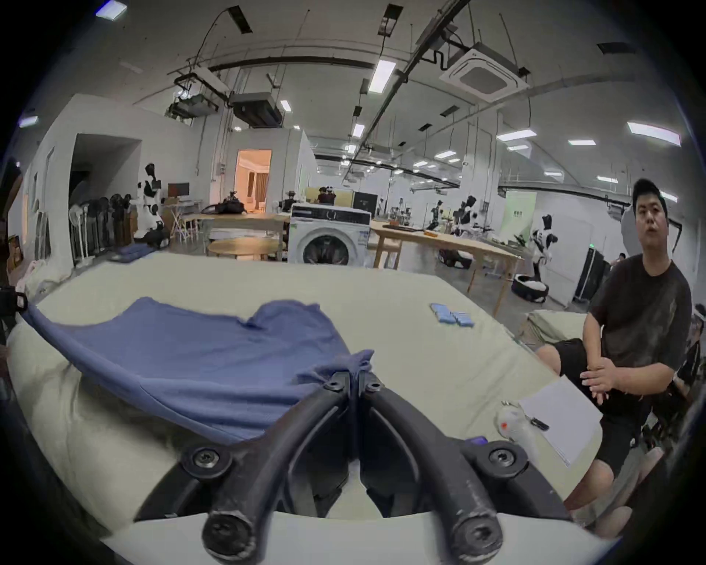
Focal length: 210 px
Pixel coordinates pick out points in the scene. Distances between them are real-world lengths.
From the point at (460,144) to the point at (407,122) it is 2.55 m.
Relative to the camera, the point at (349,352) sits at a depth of 0.44 m.
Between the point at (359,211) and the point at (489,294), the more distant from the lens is the point at (489,294).
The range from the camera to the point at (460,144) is 6.00 m.
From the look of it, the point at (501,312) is 2.24 m from the camera.
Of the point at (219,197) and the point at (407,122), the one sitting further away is the point at (407,122).
